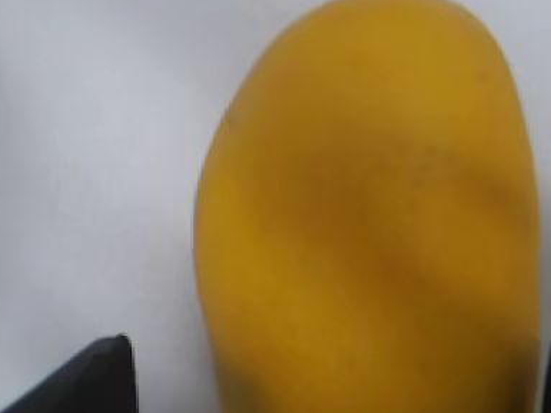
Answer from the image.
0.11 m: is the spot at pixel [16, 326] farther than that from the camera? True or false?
true
